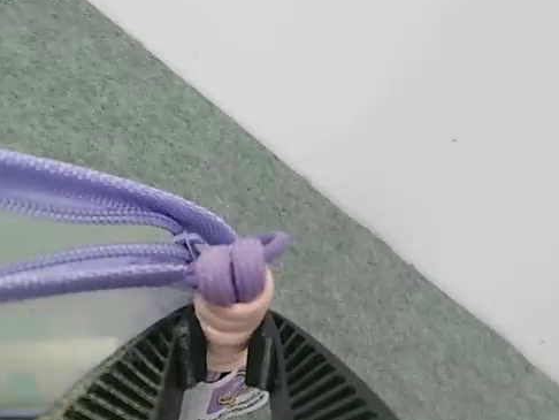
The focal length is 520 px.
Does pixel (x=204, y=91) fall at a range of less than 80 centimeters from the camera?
yep

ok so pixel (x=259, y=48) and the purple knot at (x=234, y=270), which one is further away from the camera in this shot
pixel (x=259, y=48)

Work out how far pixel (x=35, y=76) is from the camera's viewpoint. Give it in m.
0.423 meters

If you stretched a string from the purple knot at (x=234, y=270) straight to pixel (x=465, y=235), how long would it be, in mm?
451 millimeters

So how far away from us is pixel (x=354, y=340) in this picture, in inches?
17.4 inches

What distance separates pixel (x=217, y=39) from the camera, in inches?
19.6 inches

